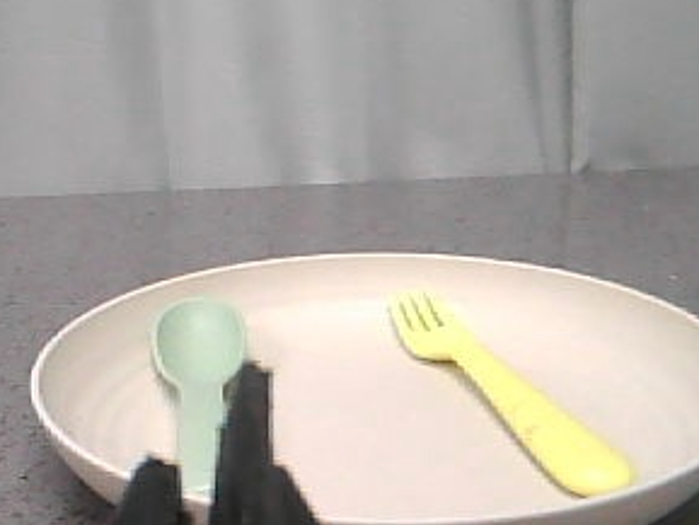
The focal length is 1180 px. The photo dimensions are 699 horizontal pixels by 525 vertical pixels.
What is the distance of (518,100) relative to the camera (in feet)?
2.508

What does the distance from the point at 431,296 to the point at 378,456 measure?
12.0cm

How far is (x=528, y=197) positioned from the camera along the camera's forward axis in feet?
2.373

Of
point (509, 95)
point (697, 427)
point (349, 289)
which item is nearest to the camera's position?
point (697, 427)

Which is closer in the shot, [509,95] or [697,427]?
[697,427]

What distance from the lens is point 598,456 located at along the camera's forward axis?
36.3 cm

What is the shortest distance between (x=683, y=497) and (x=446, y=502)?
68mm

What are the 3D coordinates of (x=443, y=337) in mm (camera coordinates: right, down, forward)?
(36, 29, 463)

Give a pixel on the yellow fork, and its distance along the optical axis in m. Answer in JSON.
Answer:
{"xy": [513, 395], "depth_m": 0.404}

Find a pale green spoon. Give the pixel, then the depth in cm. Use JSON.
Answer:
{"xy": [194, 356], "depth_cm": 43.3}

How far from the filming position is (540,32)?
75.5 centimetres

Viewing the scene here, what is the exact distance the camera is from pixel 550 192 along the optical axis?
0.735 metres

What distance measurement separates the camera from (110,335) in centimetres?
43.0

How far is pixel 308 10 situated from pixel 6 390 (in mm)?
368

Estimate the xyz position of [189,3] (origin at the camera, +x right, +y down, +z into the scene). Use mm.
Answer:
(-98, -159, 724)

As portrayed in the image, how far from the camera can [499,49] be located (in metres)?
0.753

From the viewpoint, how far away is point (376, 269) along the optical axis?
19.64 inches

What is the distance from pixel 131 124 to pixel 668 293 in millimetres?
353

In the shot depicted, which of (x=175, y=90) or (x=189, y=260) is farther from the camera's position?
(x=175, y=90)
